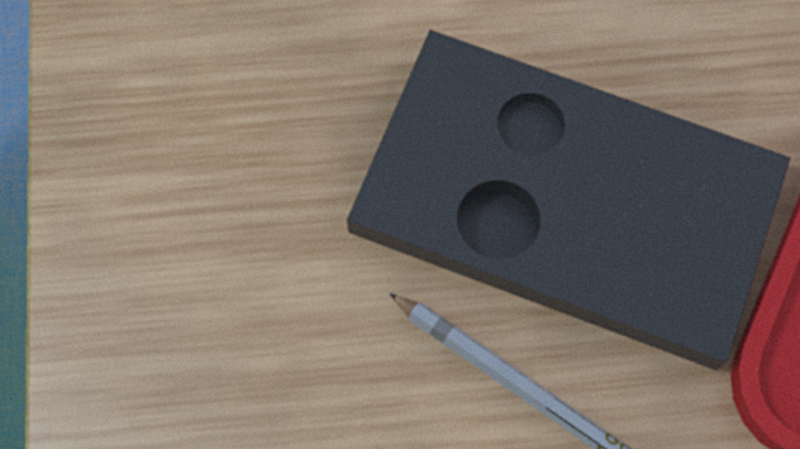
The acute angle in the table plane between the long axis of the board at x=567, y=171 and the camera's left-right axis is 22 degrees.
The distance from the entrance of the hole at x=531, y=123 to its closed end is 0.8 cm.
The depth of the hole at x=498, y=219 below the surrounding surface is 1.4 cm.
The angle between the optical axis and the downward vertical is 20 degrees.
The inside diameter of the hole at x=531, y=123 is 2.8 cm.
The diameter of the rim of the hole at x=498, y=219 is 3.3 cm.
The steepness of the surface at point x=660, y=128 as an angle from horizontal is 0 degrees.
